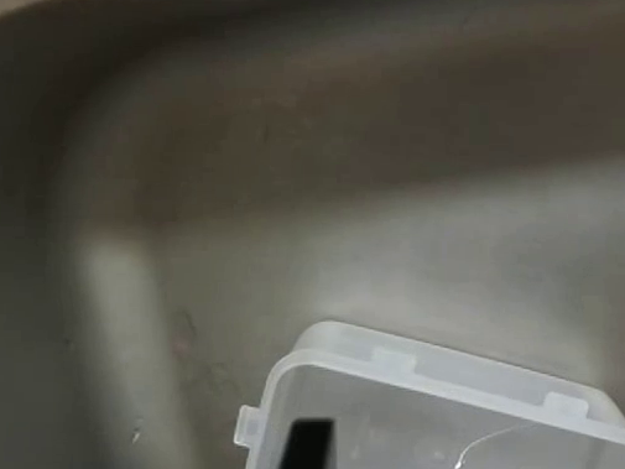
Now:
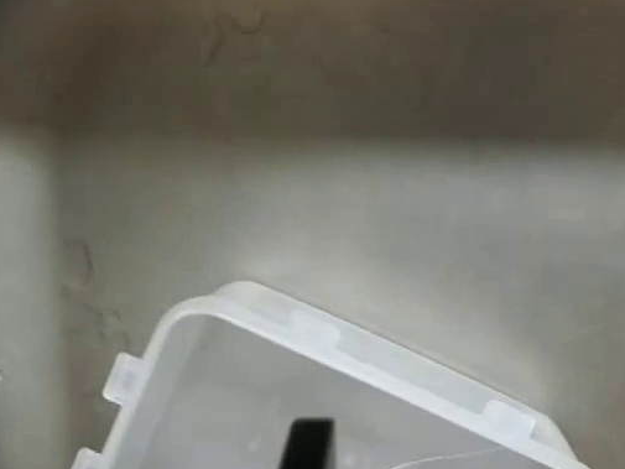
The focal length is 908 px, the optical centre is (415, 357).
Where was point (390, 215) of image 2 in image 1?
[436, 245]
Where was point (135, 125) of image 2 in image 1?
[211, 209]
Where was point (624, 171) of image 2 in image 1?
out of view
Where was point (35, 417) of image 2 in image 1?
[172, 461]
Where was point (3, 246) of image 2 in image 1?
[122, 328]
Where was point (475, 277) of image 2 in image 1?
[518, 284]
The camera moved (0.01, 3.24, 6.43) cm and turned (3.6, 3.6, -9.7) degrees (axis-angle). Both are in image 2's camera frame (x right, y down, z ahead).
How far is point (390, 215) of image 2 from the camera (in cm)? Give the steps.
Match in image 1: (436, 245)
Lens distortion: small
Corrected for the turn = (436, 245) rotated by (-3.6, -3.6, 9.7) degrees = (393, 303)
Shift in y = 303 - 215 = 88 px
Pixels from centre = 303 - 357 = -54 px
Depth = (focal length * move down - pixels from centre * move ahead) / shift = (908 * 3.24 - (-54) * 6.43) / 88 = (2941.92 - (-347.22)) / 88 = 3289.14 / 88 = 37.4 cm
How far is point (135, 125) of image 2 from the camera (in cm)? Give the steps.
Match in image 1: (211, 209)
Lens distortion: small
Corrected for the turn = (211, 209) rotated by (-3.6, -3.6, 9.7) degrees = (176, 228)
Shift in y = 228 - 125 = 103 px
Pixels from centre = 228 - 357 = -129 px
Depth = (focal length * move down - pixels from centre * move ahead) / shift = (908 * 3.24 - (-129) * 6.43) / 103 = (2941.92 - (-829.47)) / 103 = 3771.39 / 103 = 36.6 cm
